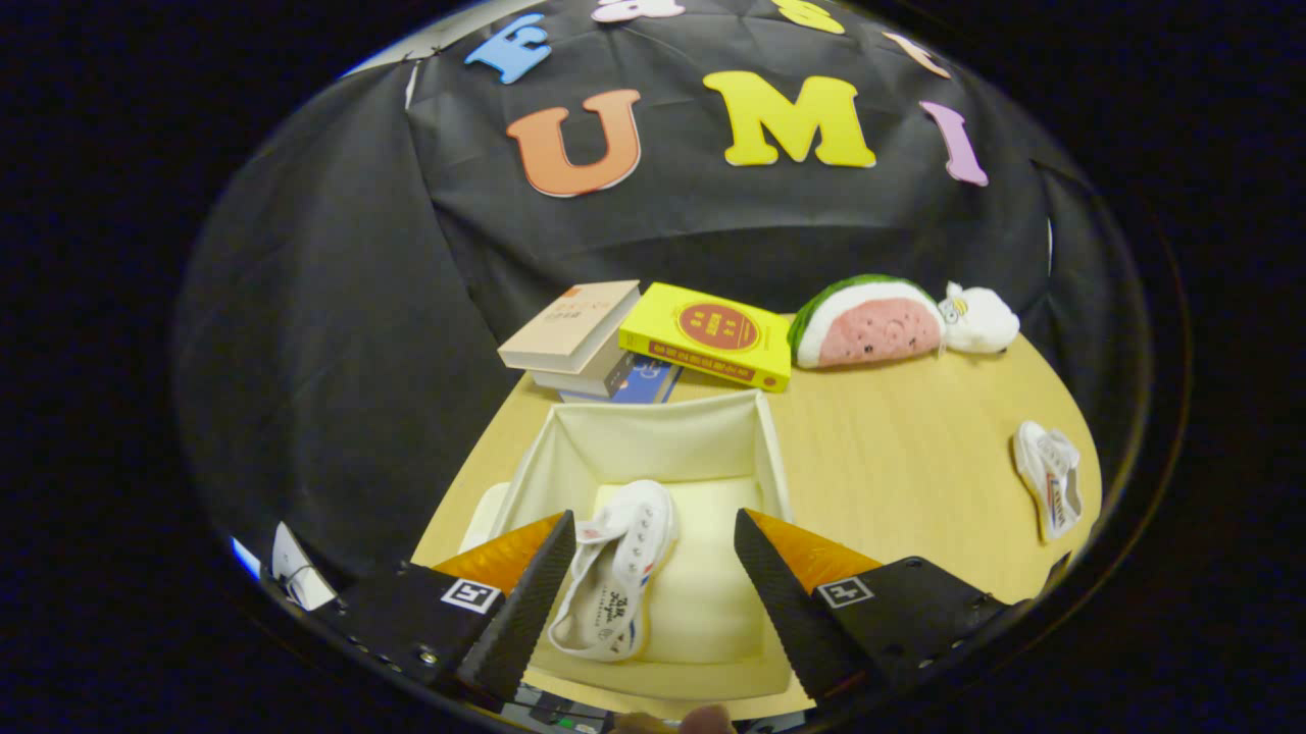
- To drop the watermelon-slice plush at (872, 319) out of the shot soonest, which way should the camera pan, left or right?
- Left
- Would a person facing the camera need to reach to their right to get the watermelon-slice plush?
- No
